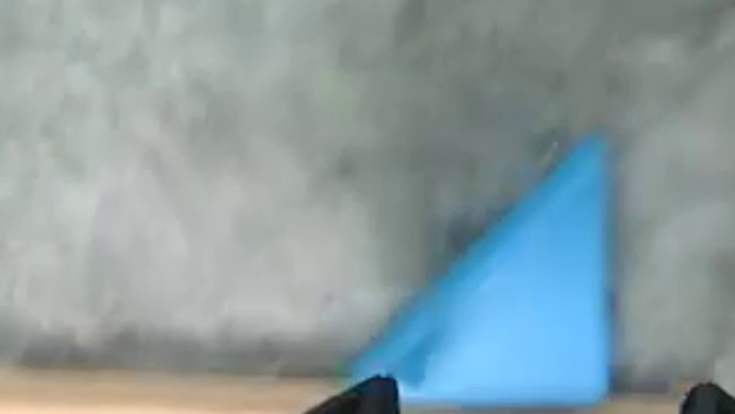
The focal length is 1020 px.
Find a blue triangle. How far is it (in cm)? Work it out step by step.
Pixel: (509, 331)
Edges: (471, 249), (607, 395)
Apparent size = √((607 - 471)² + (395 - 249)²) = 200 px
Real size ≈ 2.6 cm
Depth = focal length · real size / apparent size = 1020 · 2.6 / 200 = 13.3 cm
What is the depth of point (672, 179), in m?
0.127
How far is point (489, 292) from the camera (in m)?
0.126
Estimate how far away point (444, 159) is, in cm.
12.7
